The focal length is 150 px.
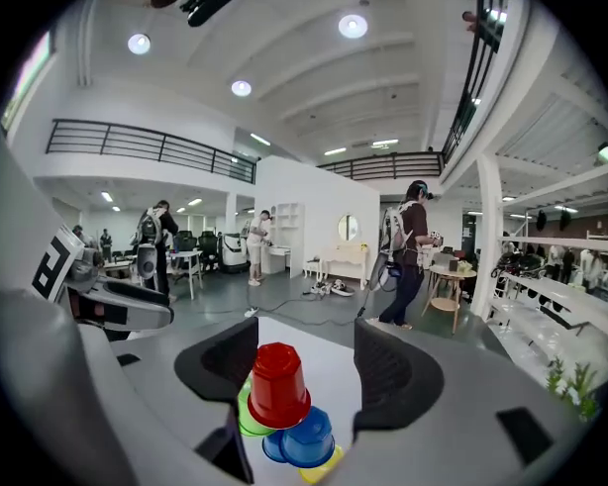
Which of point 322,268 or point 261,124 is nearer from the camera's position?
point 322,268

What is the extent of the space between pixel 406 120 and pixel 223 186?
775.4 centimetres

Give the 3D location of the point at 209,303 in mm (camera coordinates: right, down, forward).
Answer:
(-1581, 1005, 2165)

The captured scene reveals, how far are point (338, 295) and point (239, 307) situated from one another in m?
1.740

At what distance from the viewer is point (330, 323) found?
1802 millimetres

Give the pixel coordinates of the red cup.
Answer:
(278,387)

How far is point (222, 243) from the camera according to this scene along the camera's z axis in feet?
12.537

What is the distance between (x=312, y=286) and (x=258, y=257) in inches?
53.80

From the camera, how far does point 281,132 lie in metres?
6.319

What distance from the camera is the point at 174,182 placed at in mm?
3076

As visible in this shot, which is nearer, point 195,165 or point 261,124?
point 195,165

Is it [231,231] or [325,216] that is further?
[231,231]

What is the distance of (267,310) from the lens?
6.963ft

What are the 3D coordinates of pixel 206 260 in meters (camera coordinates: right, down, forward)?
(-2.573, 0.464, 3.545)

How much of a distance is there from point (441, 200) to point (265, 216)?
5796 millimetres

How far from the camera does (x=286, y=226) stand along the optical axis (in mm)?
4307

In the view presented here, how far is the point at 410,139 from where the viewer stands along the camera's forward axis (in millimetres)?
5634

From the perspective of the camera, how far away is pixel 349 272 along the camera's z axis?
139.33 inches
